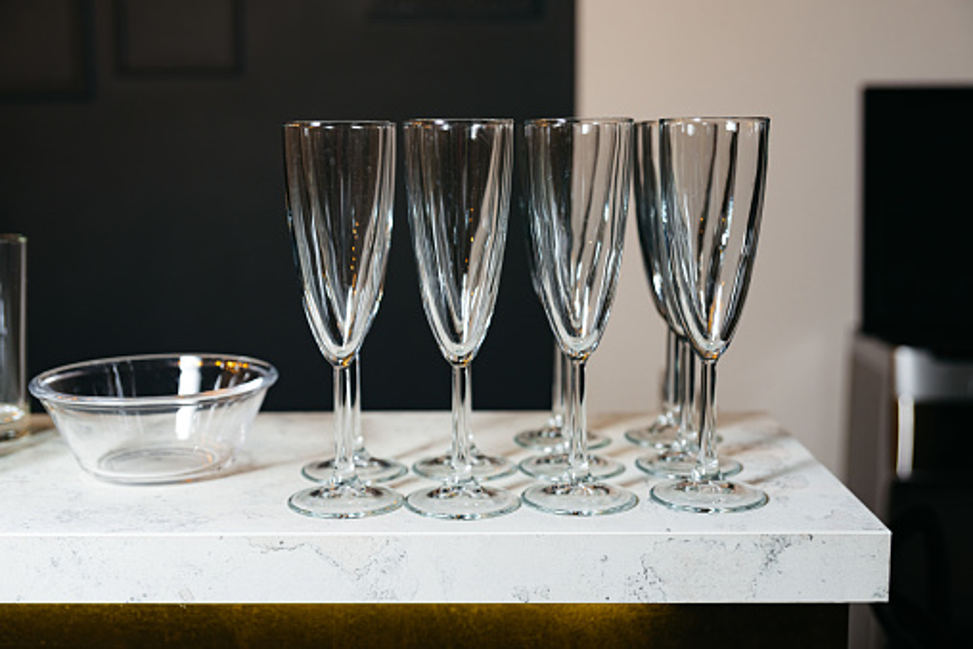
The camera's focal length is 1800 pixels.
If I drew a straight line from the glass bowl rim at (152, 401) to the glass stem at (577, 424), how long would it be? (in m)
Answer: Approx. 0.227 m.
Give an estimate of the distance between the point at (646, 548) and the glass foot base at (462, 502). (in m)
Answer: Approx. 0.102 m.
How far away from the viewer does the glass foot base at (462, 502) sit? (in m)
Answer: Approx. 0.932 m.
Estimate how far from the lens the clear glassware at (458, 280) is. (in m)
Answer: Approx. 0.911 m.
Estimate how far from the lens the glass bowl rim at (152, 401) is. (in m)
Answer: Approx. 0.963 m.
